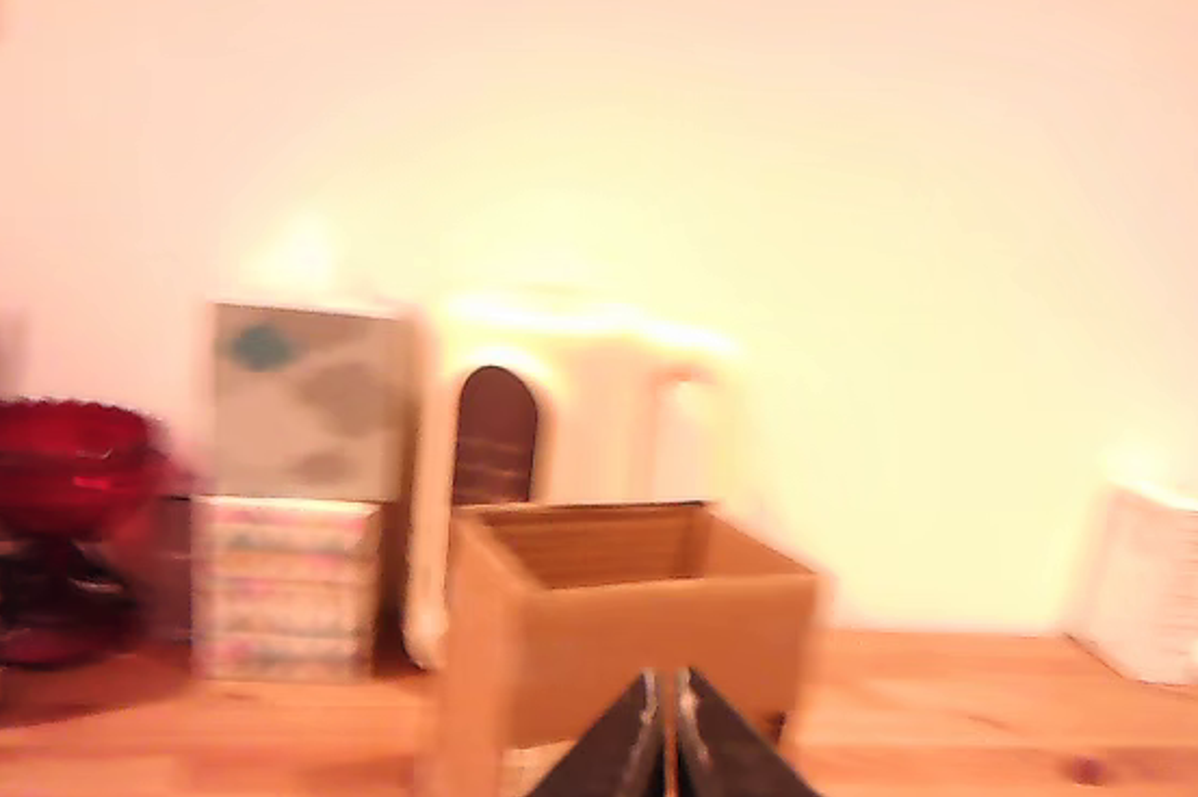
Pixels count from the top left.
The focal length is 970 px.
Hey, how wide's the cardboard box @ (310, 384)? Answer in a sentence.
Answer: Measured across, the cardboard box @ (310, 384) comes to 11.4 centimeters.
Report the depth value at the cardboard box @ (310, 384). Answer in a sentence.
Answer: The range from the camera to the cardboard box @ (310, 384) is 61.4 centimeters.
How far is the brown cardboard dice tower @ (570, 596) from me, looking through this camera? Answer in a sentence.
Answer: Measured from the camera, the brown cardboard dice tower @ (570, 596) is 41.0 centimeters away.
